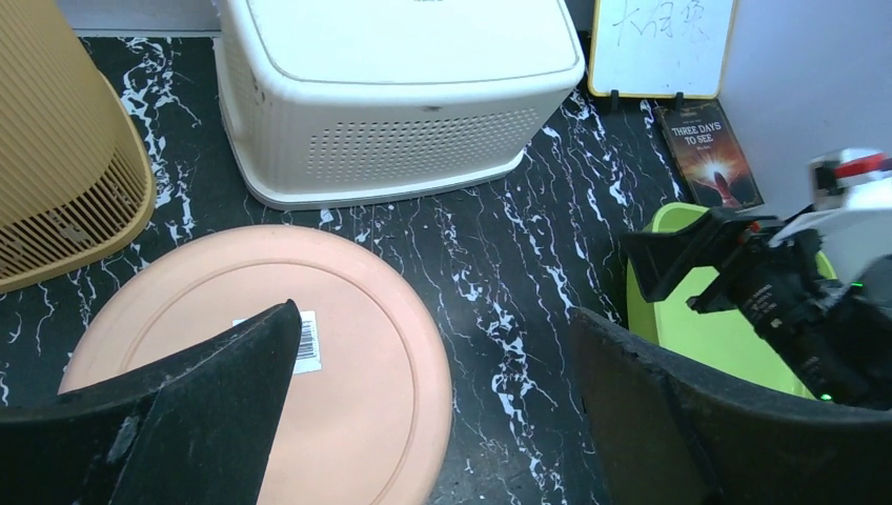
Compute the distance from the fingertips to the white sticker located at (307,363). (Unit: cm) Format: JSON Answer: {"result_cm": 12.5}
